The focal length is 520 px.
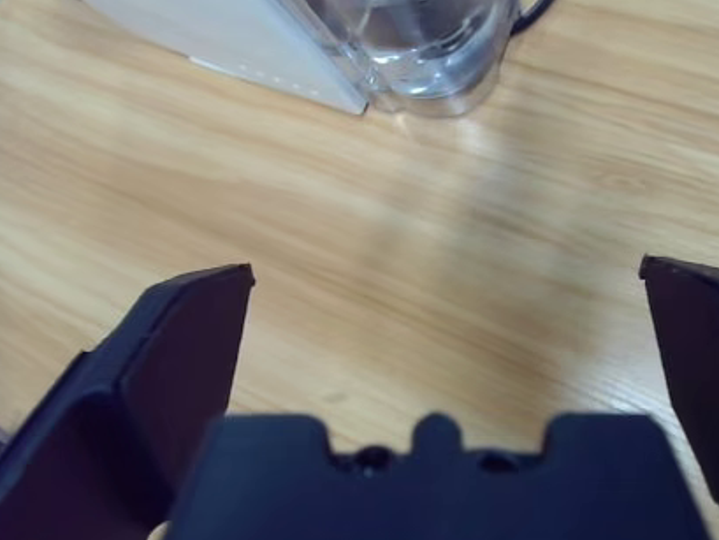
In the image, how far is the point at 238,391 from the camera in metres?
0.308

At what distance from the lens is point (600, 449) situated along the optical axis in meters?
0.050

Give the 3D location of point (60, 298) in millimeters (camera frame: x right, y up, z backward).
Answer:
(-189, -19, -363)

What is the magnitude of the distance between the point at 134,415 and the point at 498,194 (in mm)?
221

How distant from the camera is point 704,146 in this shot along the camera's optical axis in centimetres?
23.1

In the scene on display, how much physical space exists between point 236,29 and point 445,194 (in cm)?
12.2

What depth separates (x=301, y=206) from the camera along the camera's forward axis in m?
0.307

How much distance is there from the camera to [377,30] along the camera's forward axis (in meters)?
0.208

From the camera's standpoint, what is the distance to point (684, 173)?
233mm

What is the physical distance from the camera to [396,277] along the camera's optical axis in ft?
0.923

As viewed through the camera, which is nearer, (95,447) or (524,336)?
(95,447)

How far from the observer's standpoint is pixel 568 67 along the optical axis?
0.260 meters

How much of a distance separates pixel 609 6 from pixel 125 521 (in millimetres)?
292

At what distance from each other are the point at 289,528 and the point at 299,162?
279mm

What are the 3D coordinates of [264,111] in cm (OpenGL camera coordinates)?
(-5.5, 9.3, -32.4)

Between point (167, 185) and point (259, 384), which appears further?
point (167, 185)

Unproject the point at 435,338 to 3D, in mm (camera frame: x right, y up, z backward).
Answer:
(39, -36, -269)

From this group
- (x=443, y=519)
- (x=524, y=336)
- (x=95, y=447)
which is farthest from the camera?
(x=524, y=336)

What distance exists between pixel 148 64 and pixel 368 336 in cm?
22.9

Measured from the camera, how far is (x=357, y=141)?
299 mm

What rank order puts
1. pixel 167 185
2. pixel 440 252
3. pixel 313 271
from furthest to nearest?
pixel 167 185 > pixel 313 271 > pixel 440 252

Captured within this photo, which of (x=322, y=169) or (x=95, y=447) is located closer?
(x=95, y=447)

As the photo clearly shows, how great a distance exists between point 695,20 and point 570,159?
0.089m
